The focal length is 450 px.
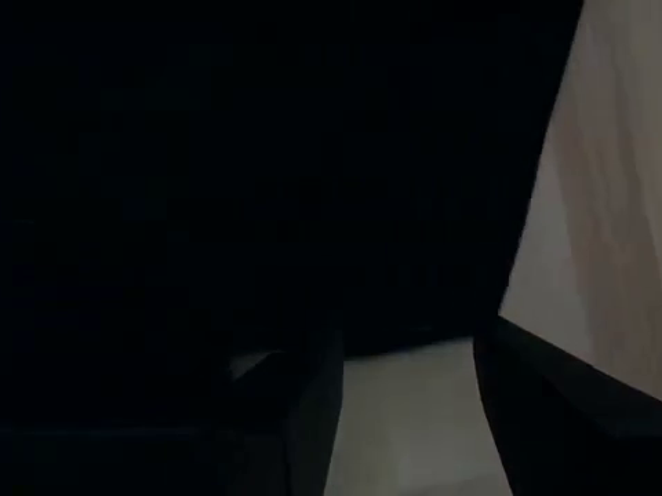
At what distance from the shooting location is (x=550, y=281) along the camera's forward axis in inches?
5.13

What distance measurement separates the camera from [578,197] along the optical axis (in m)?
0.13

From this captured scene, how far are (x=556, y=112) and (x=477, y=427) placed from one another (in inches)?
3.94

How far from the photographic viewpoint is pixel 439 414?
12.6 cm

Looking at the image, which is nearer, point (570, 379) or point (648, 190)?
point (570, 379)

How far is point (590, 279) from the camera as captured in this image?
0.13 metres

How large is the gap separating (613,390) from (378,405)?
0.07m

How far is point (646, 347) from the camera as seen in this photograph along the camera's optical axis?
12.8 cm

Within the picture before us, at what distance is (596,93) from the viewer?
137 millimetres

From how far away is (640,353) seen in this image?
0.418 ft

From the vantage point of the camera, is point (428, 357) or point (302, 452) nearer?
point (302, 452)

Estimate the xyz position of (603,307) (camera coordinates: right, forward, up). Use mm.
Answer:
(83, 129, -18)

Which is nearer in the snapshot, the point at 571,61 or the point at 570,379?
the point at 570,379

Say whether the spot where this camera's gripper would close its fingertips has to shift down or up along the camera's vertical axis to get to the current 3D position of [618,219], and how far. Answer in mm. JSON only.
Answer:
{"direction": "up", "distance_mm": 28}

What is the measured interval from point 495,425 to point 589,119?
104mm

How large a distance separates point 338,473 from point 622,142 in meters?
0.13

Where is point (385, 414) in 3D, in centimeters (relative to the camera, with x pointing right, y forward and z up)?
(1.6, 12.6, -4.7)

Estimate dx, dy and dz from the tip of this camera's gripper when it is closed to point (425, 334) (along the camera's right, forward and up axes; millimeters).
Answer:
(8, 20, -6)

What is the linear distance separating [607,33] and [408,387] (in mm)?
131

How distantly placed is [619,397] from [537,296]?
7.3cm

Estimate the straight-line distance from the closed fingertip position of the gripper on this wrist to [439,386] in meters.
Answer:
0.03

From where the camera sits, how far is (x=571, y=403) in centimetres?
6.0

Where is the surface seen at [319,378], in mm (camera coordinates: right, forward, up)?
(-2, 73, -21)

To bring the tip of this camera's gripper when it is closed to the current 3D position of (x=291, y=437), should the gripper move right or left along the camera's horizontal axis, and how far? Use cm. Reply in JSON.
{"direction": "left", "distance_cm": 2.5}

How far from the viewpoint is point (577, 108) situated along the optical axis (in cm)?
13.6
